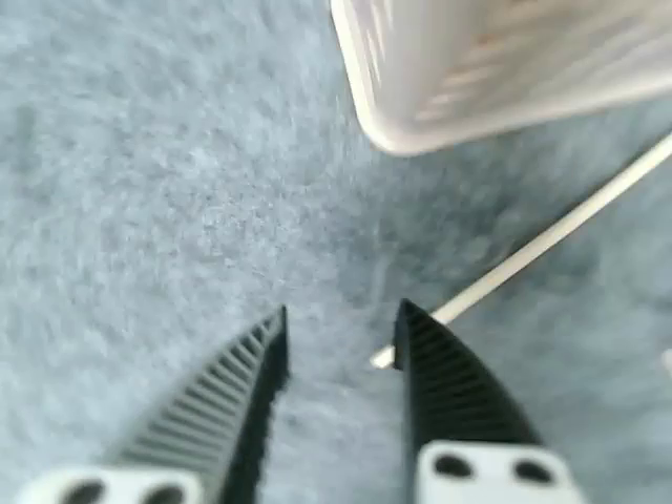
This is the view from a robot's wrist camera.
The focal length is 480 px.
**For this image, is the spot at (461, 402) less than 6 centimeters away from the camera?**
nope

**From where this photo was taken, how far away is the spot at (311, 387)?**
16.9 centimeters

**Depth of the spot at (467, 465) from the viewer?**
7.3 centimeters

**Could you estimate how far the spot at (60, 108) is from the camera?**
16.0 centimeters

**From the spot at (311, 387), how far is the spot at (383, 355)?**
2.8 centimeters

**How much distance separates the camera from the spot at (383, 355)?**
16.7 centimeters

